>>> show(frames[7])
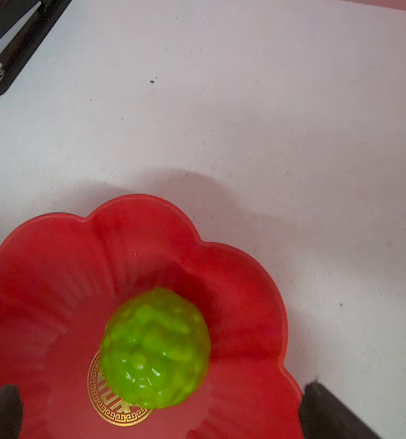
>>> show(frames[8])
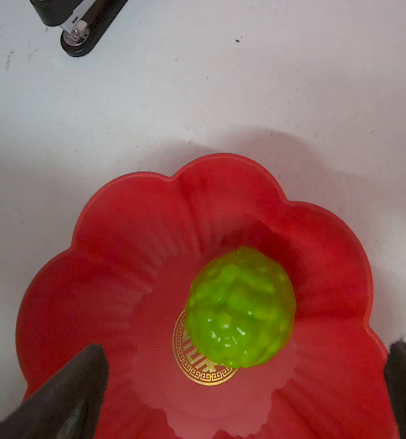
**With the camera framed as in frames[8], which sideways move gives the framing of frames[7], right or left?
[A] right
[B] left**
A

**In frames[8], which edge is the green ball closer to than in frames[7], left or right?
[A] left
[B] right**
B

